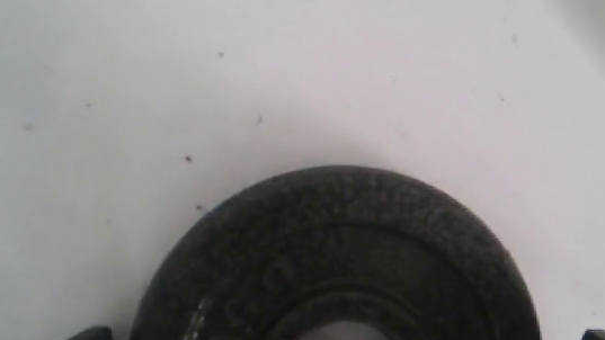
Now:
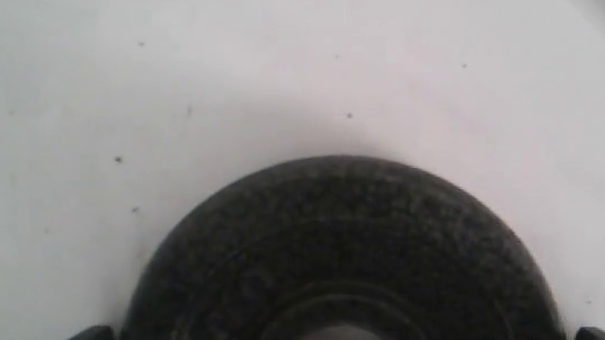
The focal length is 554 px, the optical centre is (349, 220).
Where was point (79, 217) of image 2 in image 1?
[148, 206]
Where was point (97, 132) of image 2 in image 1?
[174, 136]
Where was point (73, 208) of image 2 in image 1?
[144, 198]
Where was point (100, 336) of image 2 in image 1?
on the gripper
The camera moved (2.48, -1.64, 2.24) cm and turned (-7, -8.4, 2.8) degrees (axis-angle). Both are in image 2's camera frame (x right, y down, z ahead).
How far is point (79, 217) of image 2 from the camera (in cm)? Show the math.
In image 1: (148, 206)
Lens distortion: small
Corrected for the turn = (148, 206) rotated by (7, 8.4, -2.8) degrees = (232, 147)
Shift in x = 232 - 79 = 153 px
Pixels from centre = 232 - 349 = -117 px
Depth = (focal length * move right - pixels from centre * move ahead) / shift = (554 * 2.48 - (-117) * 2.24) / 153 = (1373.92 - (-262.08)) / 153 = 1636 / 153 = 10.7 cm
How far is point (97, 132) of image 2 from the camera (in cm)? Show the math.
In image 1: (174, 136)
Lens distortion: small
Corrected for the turn = (174, 136) rotated by (7, 8.4, -2.8) degrees = (251, 76)
Shift in x = 251 - 97 = 154 px
Pixels from centre = 251 - 349 = -98 px
Depth = (focal length * move right - pixels from centre * move ahead) / shift = (554 * 2.48 - (-98) * 2.24) / 154 = (1373.92 - (-219.52)) / 154 = 1593.44 / 154 = 10.3 cm
